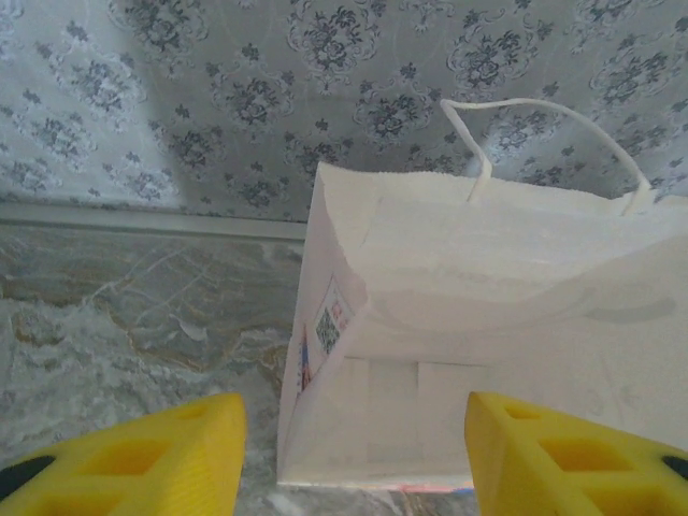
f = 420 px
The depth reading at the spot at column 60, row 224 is 0.444 m.
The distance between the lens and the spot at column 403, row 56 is 0.303 m.
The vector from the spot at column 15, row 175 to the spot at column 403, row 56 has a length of 0.399 m.
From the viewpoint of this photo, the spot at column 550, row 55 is 0.303 m away.
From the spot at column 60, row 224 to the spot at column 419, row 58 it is 0.399 m.
